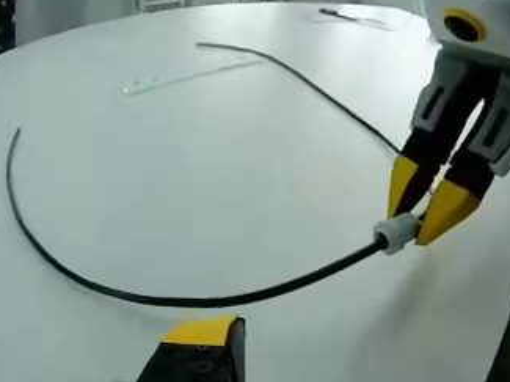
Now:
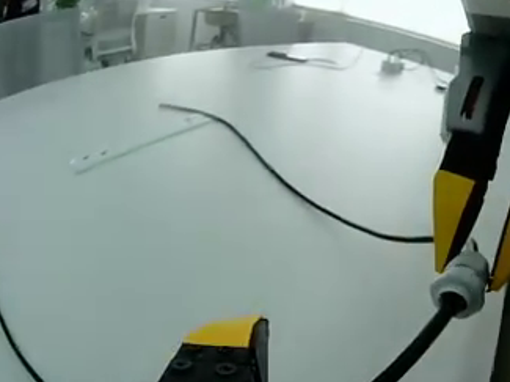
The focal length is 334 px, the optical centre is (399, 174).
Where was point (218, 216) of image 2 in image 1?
[263, 139]
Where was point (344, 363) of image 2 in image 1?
[369, 279]
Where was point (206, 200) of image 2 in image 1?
[252, 125]
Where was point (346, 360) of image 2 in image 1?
[371, 277]
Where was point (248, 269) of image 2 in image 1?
[287, 186]
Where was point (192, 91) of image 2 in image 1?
[243, 36]
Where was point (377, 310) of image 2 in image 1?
hidden
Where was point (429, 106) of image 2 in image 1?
hidden
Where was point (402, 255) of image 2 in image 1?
hidden
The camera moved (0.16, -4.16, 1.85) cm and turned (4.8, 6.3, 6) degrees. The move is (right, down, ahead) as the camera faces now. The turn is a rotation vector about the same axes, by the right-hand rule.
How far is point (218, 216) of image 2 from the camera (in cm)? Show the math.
In image 1: (263, 139)
Lens distortion: too large to triangulate
Estimated depth ≈ 35.5 cm
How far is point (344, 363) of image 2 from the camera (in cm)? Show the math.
In image 1: (369, 279)
Lens distortion: too large to triangulate
Estimated depth ≈ 24.3 cm
